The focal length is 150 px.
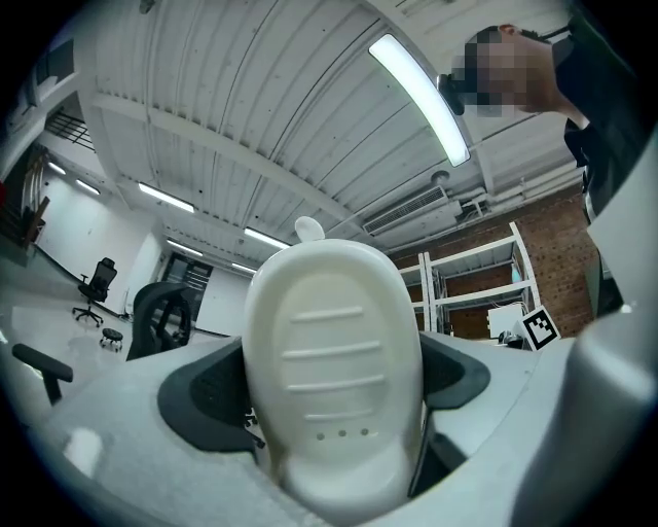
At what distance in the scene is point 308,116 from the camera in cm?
118.6

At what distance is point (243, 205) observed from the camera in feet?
7.969

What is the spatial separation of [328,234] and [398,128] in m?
2.118

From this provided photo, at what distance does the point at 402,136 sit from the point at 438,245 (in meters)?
1.584

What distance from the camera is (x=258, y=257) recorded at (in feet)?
14.825

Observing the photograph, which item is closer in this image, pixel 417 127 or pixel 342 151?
pixel 417 127

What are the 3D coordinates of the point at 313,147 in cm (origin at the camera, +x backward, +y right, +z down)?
(-150.0, -18.8, -121.7)

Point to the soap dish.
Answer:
[334,372]

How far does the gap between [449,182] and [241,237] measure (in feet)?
12.946

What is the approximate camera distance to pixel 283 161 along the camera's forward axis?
1.674 meters

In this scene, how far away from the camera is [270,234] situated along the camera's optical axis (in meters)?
3.249

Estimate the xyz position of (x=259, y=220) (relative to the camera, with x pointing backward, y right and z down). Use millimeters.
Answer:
(-2833, -1375, -722)

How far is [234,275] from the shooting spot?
5.241m

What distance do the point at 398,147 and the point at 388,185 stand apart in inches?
20.97

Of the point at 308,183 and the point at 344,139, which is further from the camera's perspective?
the point at 308,183

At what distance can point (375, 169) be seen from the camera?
65.19 inches

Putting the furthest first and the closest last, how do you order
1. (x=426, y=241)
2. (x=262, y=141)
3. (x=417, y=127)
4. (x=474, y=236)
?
(x=426, y=241)
(x=474, y=236)
(x=262, y=141)
(x=417, y=127)

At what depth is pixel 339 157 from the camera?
158.7 cm
